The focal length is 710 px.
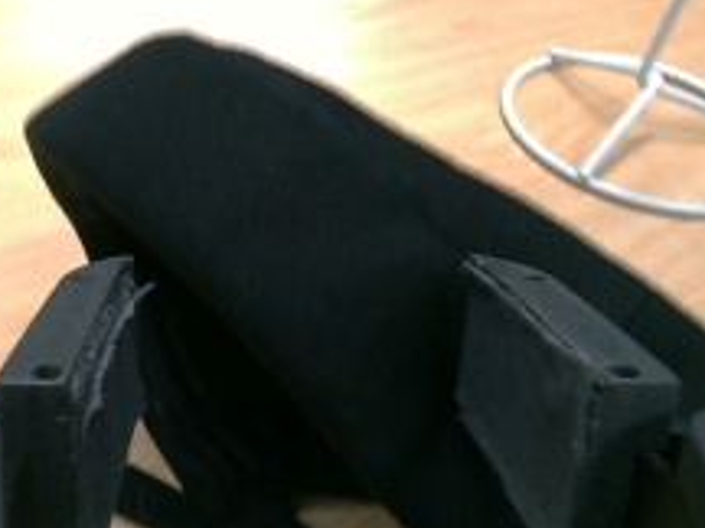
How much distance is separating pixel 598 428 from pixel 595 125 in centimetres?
33.9

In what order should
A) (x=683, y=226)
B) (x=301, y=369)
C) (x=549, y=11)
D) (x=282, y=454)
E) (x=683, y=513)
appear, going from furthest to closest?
(x=549, y=11) → (x=683, y=226) → (x=282, y=454) → (x=301, y=369) → (x=683, y=513)

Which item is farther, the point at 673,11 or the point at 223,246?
the point at 673,11

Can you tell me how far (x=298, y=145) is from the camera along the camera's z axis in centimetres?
12.7

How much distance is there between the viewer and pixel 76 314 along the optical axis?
80 millimetres

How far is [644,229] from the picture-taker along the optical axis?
0.333 metres

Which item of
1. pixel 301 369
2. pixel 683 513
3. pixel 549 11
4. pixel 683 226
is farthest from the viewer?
pixel 549 11

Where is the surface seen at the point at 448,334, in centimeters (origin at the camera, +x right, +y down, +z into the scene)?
(1.5, 1.1, 11.8)

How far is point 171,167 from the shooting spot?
11.9cm

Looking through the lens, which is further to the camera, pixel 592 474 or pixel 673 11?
pixel 673 11

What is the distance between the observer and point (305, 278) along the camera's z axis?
0.114m

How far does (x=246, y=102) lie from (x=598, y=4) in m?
0.427

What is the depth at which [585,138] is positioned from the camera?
1.237 feet

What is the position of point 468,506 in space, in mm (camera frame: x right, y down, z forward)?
(17, 38, 114)

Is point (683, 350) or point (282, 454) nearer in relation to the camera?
point (683, 350)

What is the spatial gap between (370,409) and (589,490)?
0.131ft

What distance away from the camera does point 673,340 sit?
0.404 feet

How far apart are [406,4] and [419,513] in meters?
0.398

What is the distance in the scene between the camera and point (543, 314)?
3.48 inches

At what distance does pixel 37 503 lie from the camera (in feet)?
0.218

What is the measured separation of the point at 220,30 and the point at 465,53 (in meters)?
0.140

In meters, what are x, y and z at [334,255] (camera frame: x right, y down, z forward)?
(-0.003, -0.001, 0.117)
